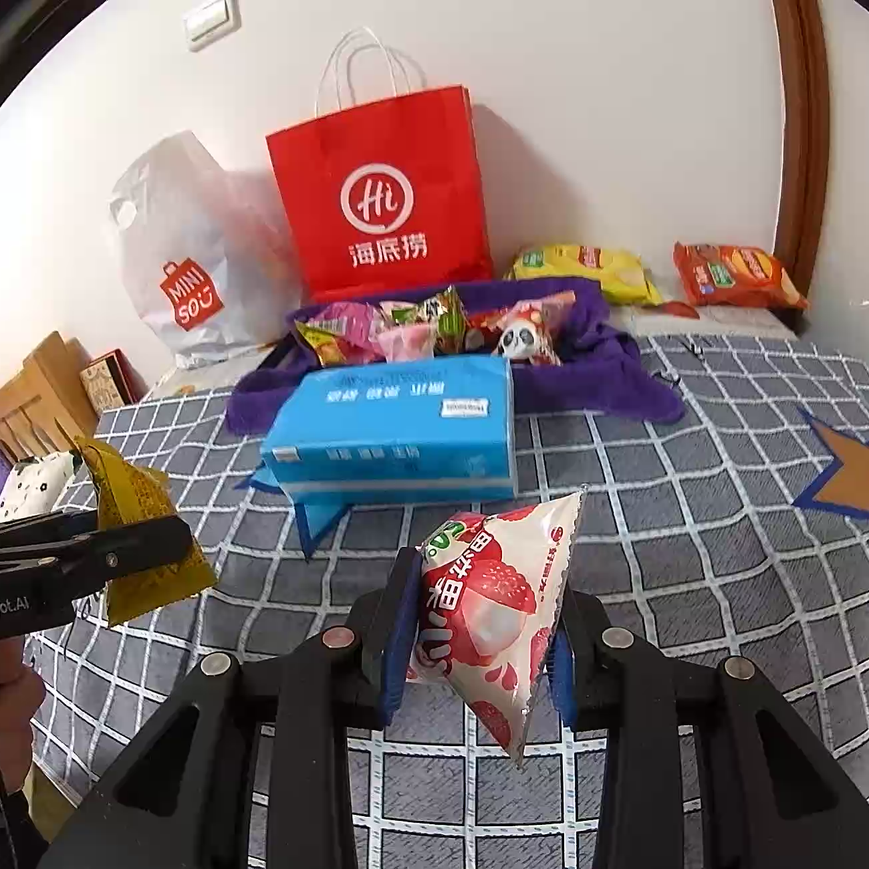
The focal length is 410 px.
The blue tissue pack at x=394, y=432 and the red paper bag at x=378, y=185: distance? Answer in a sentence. As the crow flies, the blue tissue pack at x=394, y=432 to the red paper bag at x=378, y=185 is 32.6 centimetres.
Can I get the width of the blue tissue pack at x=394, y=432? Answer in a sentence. For the blue tissue pack at x=394, y=432, the width is 9.3 centimetres.
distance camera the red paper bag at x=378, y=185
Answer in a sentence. The red paper bag at x=378, y=185 has a depth from the camera of 37.4 centimetres.
